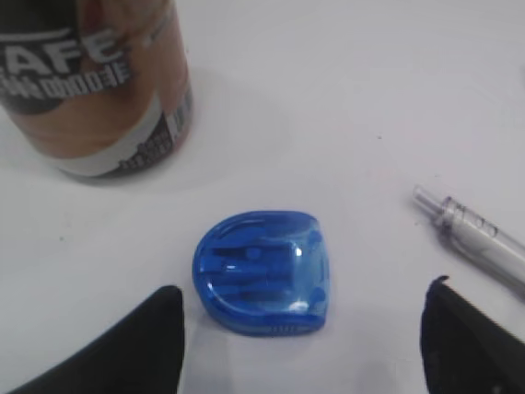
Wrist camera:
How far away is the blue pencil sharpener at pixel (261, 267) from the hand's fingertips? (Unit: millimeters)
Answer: My estimate: 21 millimeters.
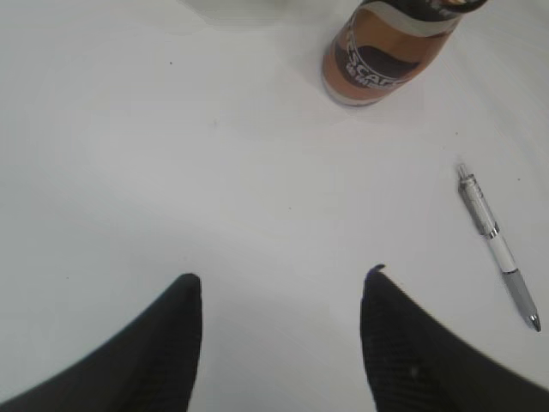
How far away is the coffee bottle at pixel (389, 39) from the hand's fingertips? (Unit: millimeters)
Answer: My estimate: 180 millimeters.
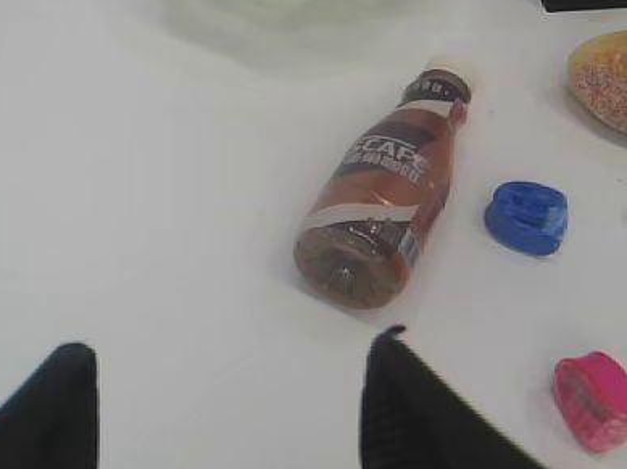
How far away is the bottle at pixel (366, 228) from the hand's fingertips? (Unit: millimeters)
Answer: My estimate: 254 millimeters.
